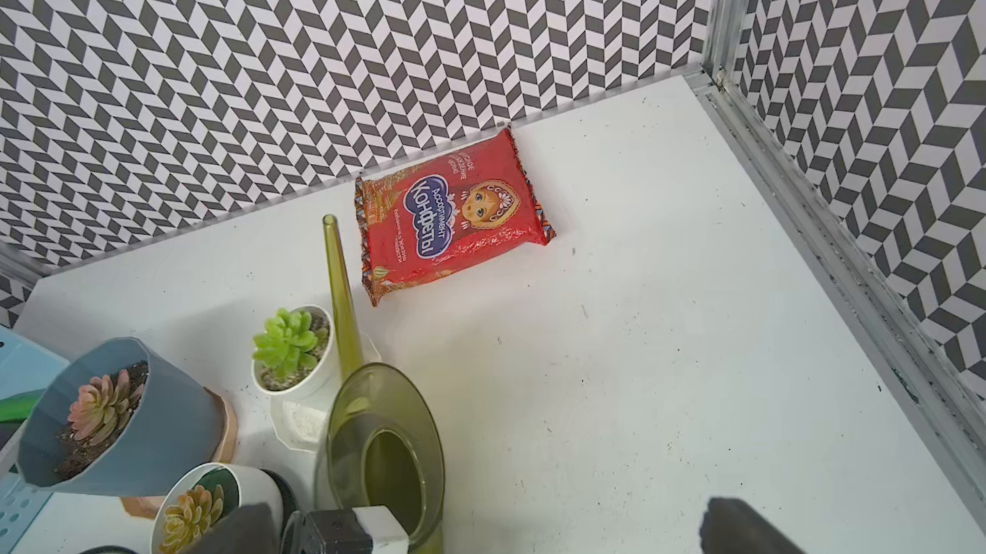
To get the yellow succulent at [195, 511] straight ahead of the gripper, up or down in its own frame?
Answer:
down
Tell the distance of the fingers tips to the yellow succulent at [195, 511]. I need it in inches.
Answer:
15.8 inches
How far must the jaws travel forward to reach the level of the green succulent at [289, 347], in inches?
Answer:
11.5 inches
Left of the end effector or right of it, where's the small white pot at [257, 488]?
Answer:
left
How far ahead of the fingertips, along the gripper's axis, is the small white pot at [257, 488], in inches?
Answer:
8.5 inches
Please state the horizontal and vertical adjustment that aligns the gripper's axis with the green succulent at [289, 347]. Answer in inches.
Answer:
6.4 inches to the left / 7.1 inches down
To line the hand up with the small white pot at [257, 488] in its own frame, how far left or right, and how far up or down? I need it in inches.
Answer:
7.2 inches to the left / 10.8 inches down
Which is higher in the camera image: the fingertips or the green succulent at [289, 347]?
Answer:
the green succulent at [289, 347]
